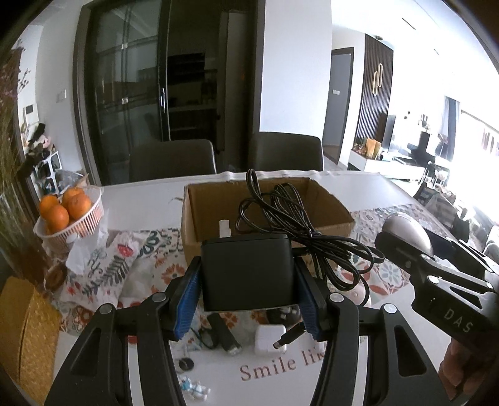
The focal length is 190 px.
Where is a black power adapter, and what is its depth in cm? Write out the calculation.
Location: (248, 270)
Endpoints: (202, 275), (294, 269)
Size in the image = sqrt((294 - 202)**2 + (275 - 269)**2) = 92 px
True size ~ 5.0 cm
Distance from the camera = focal length * true size / size in the image = 190 * 5.0 / 92 = 10.3 cm
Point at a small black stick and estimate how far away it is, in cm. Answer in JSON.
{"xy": [225, 337], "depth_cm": 22.4}
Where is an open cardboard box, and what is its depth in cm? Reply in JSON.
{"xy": [327, 203], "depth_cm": 31.3}
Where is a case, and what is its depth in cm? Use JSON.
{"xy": [405, 231], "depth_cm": 10.9}
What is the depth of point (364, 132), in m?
2.379
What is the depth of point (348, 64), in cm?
220.3
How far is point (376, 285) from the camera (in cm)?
31.6
